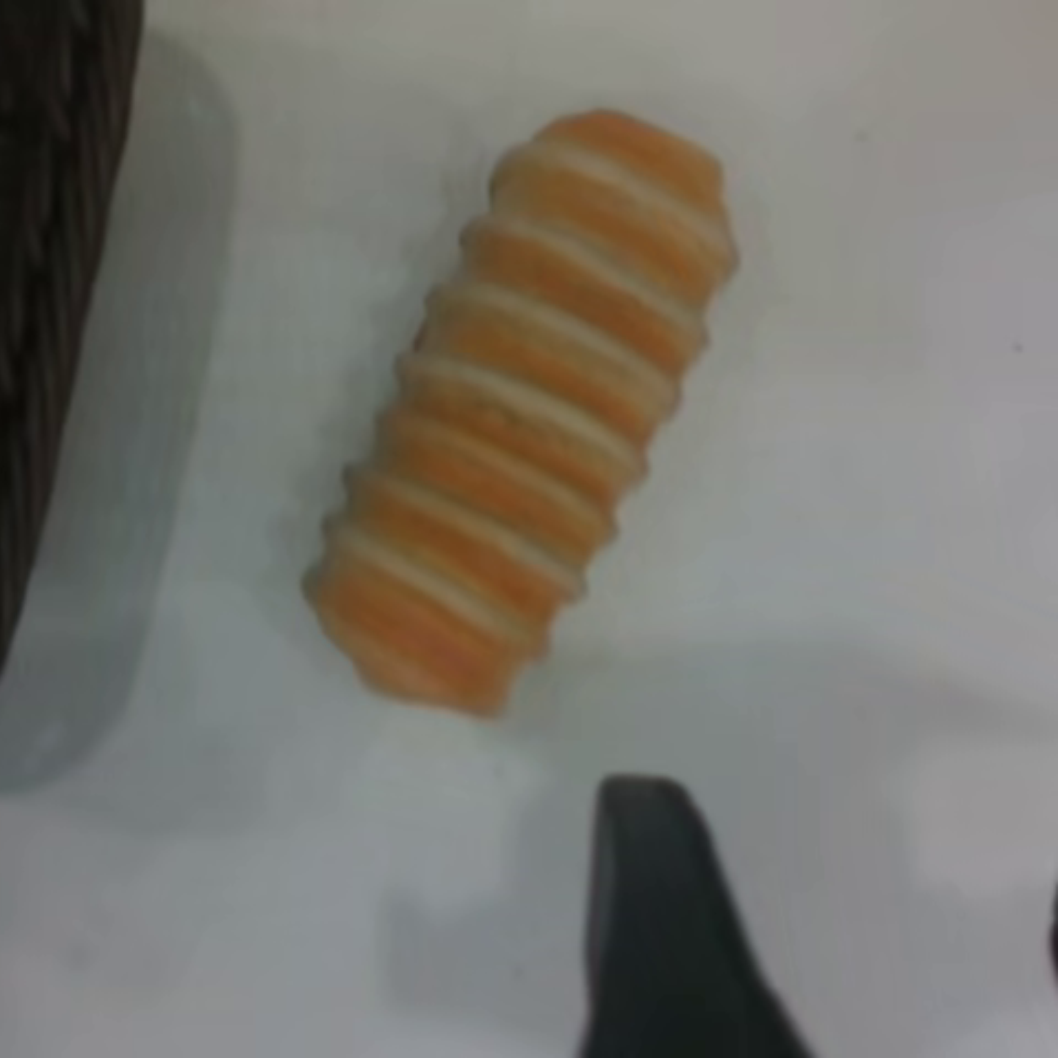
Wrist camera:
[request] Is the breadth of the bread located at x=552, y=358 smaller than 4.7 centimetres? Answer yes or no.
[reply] no
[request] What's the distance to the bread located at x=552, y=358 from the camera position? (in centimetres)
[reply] 29.5 centimetres
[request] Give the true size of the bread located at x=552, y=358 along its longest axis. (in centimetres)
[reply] 14.4 centimetres
